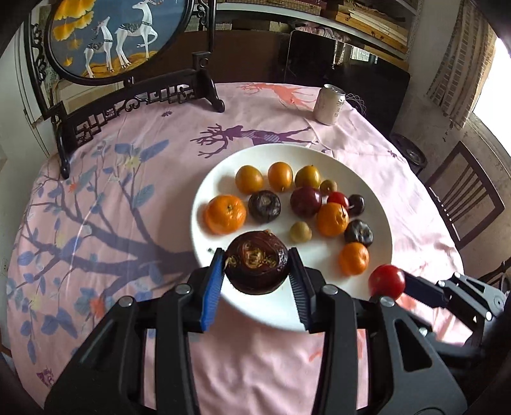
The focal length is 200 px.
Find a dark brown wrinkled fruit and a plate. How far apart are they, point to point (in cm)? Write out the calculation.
Dark brown wrinkled fruit: pixel (256, 257), depth: about 10.9 cm
Plate: pixel (274, 309), depth: about 17.2 cm
Offset across the image: about 7.6 cm
Depth offset = 17.2 - 10.9 = 6.3 cm
Total distance = sqrt(offset across the image^2 + depth offset^2) = sqrt(7.6^2 + 6.3^2) = 9.9 cm
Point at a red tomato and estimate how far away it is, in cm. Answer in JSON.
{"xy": [387, 278], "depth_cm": 10.8}
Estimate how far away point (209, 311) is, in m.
0.074
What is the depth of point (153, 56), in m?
0.275
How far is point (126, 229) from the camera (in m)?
0.214
